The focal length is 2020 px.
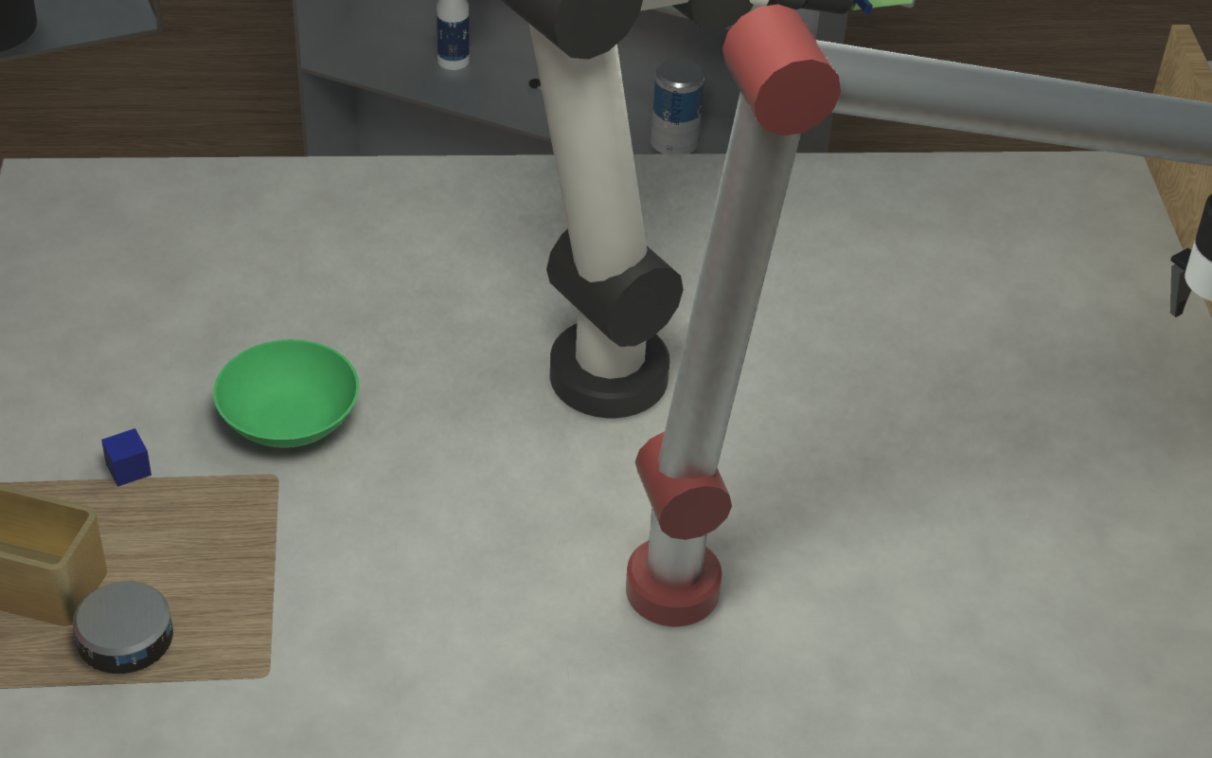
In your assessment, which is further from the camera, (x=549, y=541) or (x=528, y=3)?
(x=549, y=541)

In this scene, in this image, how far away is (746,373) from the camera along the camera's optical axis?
2102 mm

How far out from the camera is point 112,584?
5.957 ft

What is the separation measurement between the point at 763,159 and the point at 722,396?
244 mm

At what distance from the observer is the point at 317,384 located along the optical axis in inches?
80.61

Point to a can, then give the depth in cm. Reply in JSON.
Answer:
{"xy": [123, 627], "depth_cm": 178.0}

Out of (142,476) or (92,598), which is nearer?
(92,598)

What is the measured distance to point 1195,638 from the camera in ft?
6.129

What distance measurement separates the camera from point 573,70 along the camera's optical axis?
1.736 metres

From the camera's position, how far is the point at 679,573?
5.985 ft

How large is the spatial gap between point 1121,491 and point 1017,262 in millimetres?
351

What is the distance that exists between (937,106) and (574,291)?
21.33 inches

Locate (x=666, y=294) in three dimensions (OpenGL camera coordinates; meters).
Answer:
(0.059, 0.083, -1.972)

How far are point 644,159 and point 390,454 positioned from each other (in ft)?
1.819

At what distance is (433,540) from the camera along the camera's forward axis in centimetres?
191.7

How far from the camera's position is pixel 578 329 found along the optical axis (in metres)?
2.026

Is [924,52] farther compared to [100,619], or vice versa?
[924,52]

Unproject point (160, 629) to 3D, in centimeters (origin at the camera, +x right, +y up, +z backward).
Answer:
(-39.4, -22.1, -178.2)

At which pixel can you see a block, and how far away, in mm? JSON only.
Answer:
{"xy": [126, 457], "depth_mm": 1931}
